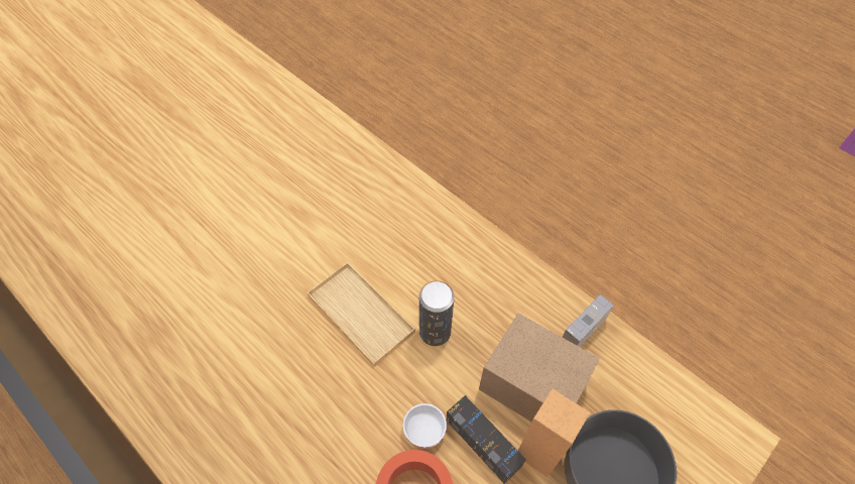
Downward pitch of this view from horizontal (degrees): 57
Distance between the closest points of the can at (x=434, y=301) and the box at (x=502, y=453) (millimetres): 104
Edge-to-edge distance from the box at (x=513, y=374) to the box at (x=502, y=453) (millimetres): 34
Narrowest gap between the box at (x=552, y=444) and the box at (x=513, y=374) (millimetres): 10
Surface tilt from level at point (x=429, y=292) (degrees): 1
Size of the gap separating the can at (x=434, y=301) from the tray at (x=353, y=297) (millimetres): 7
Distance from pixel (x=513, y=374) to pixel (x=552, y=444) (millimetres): 125
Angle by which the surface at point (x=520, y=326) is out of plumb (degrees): 90
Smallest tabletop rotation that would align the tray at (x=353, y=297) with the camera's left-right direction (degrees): 47
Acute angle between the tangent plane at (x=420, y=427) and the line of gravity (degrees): 90
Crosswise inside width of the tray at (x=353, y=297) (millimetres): 87
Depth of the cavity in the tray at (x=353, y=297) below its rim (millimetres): 12
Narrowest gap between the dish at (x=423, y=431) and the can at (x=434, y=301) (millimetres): 106
